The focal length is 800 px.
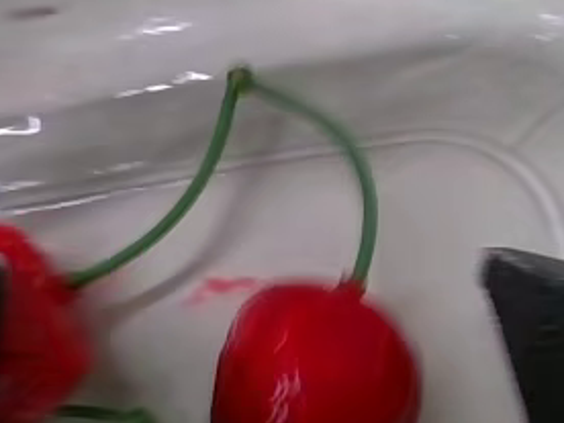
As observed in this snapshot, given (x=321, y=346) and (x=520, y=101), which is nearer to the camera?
(x=321, y=346)

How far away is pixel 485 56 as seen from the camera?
4.93 inches

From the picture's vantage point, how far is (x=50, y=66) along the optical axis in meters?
0.123

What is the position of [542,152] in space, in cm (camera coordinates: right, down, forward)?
(3.8, -0.9, 12.4)

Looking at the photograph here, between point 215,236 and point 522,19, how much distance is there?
5.6 centimetres

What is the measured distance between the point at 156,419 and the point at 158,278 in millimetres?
21

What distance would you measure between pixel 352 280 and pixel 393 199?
0.014 m

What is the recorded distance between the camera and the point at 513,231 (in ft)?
0.403

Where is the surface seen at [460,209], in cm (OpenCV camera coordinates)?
(2.6, 0.0, 12.3)

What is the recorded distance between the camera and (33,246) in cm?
11.6

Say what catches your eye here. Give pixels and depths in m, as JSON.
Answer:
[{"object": "stem", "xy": [233, 88], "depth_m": 0.124}]

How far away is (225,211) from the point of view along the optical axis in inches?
4.84

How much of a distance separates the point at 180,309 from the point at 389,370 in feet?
0.119

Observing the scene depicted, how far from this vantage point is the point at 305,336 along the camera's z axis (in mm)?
96

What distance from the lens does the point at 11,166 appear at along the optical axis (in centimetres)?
12.3

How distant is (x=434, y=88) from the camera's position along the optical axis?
126 mm

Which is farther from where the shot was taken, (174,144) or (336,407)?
(174,144)
